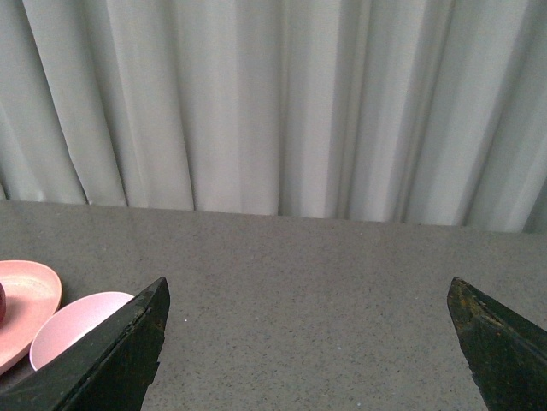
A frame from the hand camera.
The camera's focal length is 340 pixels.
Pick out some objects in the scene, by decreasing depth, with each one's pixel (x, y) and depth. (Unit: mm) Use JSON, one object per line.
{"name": "grey curtain", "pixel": [422, 111], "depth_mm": 618}
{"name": "pink plate", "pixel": [32, 290], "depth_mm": 500}
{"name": "pink plate", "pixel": [69, 324], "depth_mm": 421}

